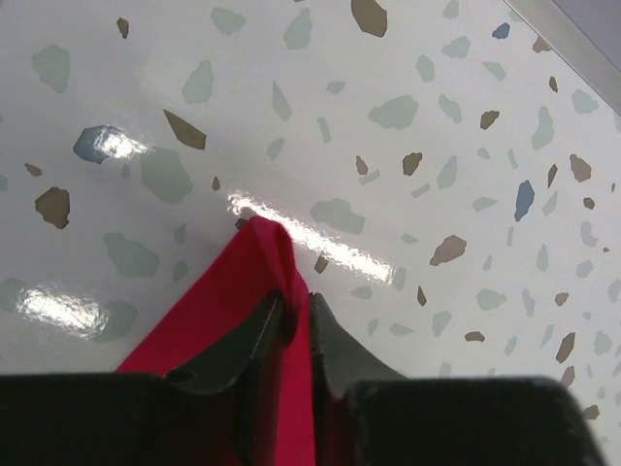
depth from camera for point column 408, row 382 3.4 cm.
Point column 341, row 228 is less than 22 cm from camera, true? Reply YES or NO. YES.
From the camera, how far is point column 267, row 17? 14.2 cm.
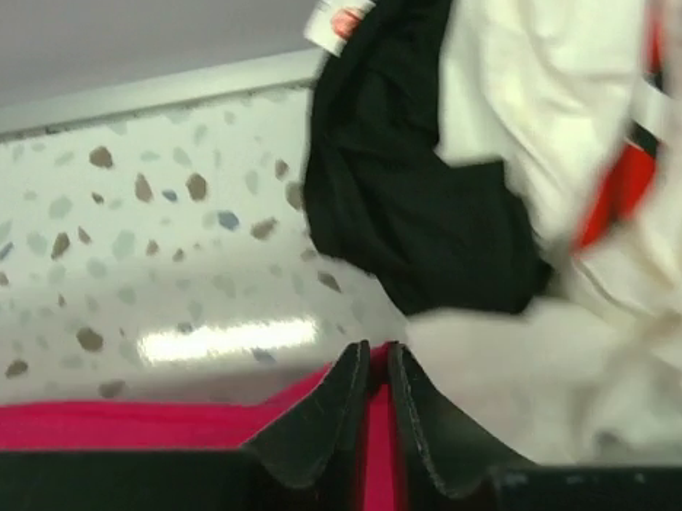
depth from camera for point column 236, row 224 39.9 cm.
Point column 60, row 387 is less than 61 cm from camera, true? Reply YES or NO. YES.
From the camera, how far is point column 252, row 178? 40.1 cm.
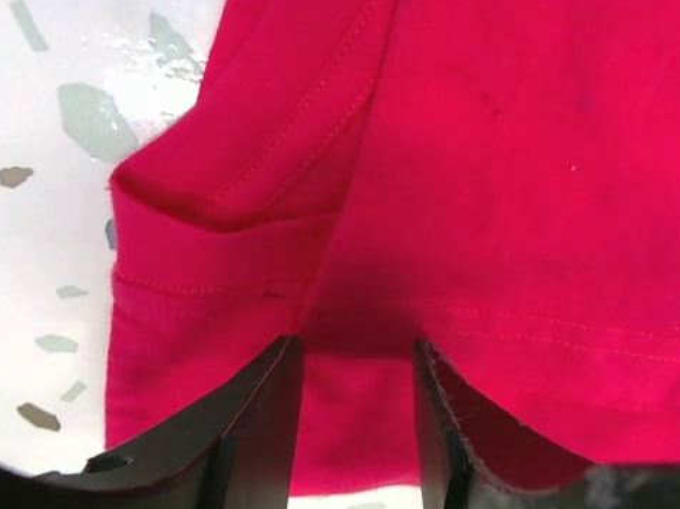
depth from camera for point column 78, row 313 16.2 cm.
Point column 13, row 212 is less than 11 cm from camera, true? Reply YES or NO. NO.
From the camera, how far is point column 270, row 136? 13.1 cm.
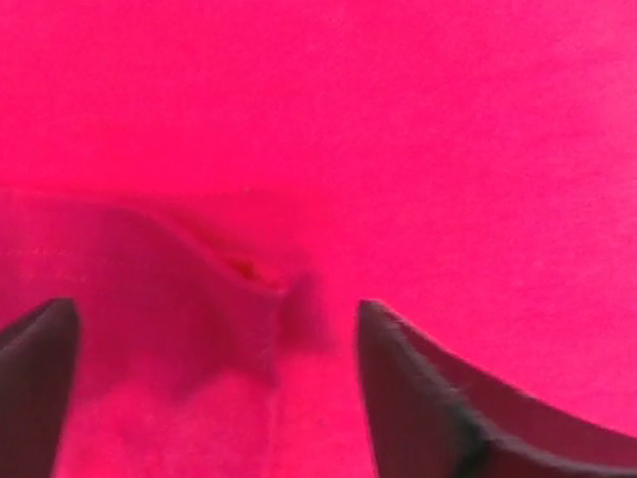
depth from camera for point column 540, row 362 19.5 cm.
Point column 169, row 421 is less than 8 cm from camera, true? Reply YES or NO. NO.
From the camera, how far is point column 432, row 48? 16.3 cm.
